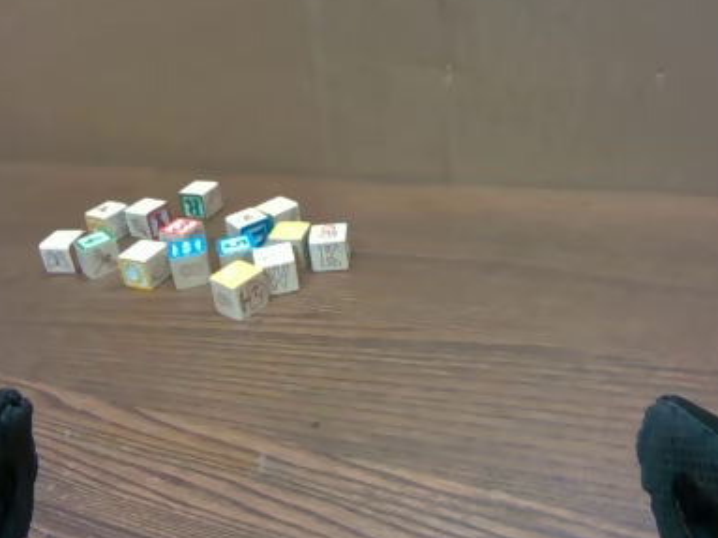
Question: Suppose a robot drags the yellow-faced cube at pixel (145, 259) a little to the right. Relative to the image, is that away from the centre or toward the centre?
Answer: toward the centre

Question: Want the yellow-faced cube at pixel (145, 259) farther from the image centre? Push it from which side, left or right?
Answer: right

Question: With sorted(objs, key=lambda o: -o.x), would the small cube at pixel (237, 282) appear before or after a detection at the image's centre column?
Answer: after

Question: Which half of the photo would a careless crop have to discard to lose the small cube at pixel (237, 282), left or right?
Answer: left

